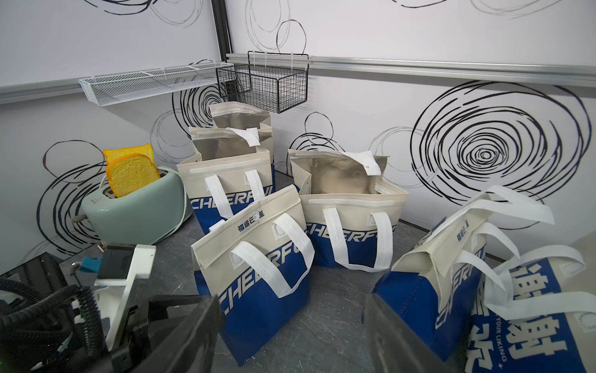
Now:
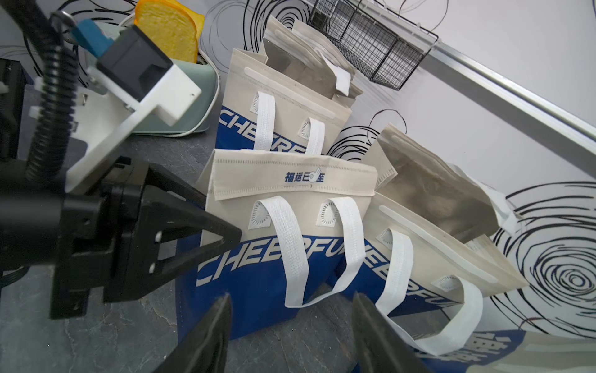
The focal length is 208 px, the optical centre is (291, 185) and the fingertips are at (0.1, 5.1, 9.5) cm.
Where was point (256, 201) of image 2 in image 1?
[229, 252]
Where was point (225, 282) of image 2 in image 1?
[241, 306]
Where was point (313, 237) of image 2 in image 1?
[279, 248]
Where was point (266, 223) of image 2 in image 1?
[243, 260]
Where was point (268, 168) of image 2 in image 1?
[225, 232]
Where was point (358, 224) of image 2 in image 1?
[295, 226]
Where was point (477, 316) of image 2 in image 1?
[389, 231]
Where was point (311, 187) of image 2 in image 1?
[259, 223]
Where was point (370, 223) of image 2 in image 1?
[312, 212]
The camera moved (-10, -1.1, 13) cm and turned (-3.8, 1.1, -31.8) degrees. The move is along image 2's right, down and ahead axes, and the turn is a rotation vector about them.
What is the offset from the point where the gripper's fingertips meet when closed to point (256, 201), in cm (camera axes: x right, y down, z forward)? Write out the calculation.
Same point in image 1: (229, 252)
Lens distortion: small, but non-square pixels can throw off triangulation
Estimated depth ~ 18.3 cm
Right of the camera ~ -3.1 cm
Down from the camera ~ 1.2 cm
Offset = (right, down, depth) - fingertips = (-3.1, 1.2, 18.3) - (0.1, 5.1, 9.5) = (-3.2, -3.9, 8.8) cm
Would the fingertips close on that exact spot? no
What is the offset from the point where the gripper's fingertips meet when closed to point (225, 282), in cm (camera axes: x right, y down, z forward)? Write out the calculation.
Same point in image 1: (241, 306)
Lens distortion: small, but non-square pixels can throw off triangulation
Estimated depth ~ 21.5 cm
Right of the camera ~ -6.8 cm
Down from the camera ~ 9.3 cm
Offset = (right, down, depth) - fingertips = (-6.8, 9.3, 21.5) - (0.1, 5.1, 9.5) = (-6.9, 4.2, 12.0) cm
Would the fingertips close on that exact spot? no
